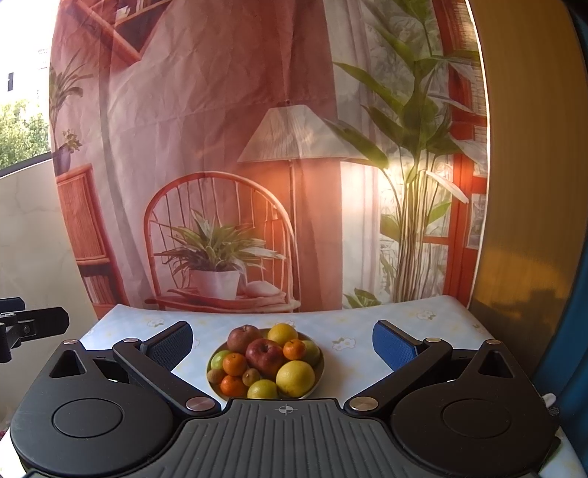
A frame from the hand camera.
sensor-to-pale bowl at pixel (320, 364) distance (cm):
41
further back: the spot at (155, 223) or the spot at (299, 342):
spot at (155, 223)
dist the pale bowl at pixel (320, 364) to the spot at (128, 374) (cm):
39
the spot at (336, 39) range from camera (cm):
49
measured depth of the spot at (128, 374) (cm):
7
